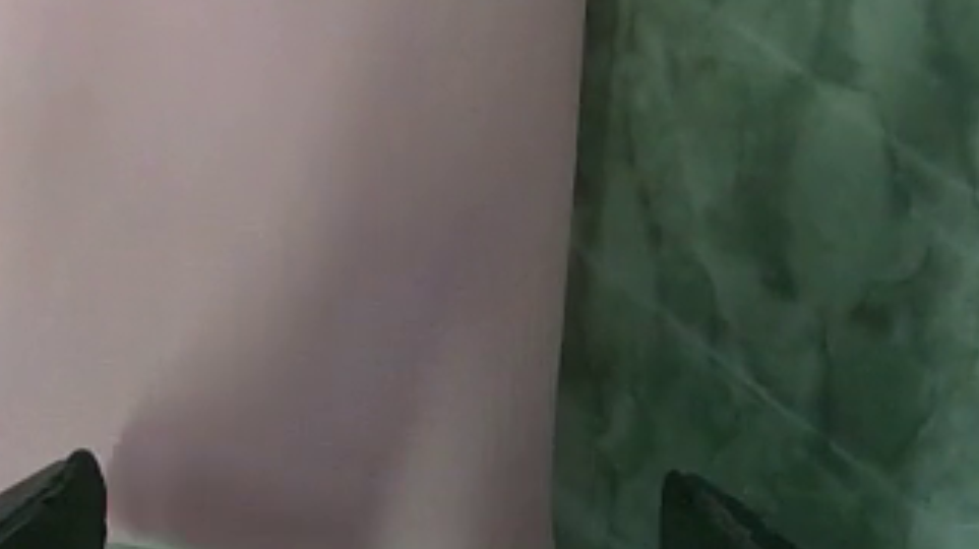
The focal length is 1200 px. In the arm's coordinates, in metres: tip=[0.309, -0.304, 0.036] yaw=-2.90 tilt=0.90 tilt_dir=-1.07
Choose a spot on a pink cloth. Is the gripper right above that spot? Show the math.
Pink cloth: pixel (19, 35)
Spot straight below the gripper: (411, 484)
Error right in the picture ≈ -0.059 m
Error up in the picture ≈ 0.063 m
Picture right, in the arm's axes = (cos(yaw), sin(yaw)) = (cos(-2.90), sin(-2.90)) = (-0.971, -0.239)
Picture up, in the arm's axes = (-sin(yaw), cos(yaw)) = (0.239, -0.971)
Move = error right · picture right + error up · picture up = -0.059 · (-0.971, -0.239) + 0.063 · (0.239, -0.971) = (0.072, -0.047) m
Target = tip + move = (0.309, -0.304) + (0.072, -0.047) = (0.381, -0.351) m
Length of the move = √(0.072² + (-0.047)²) = 0.086 m
Lined up (within 0.02 m)? 0.086 ≥ 0.02, so no
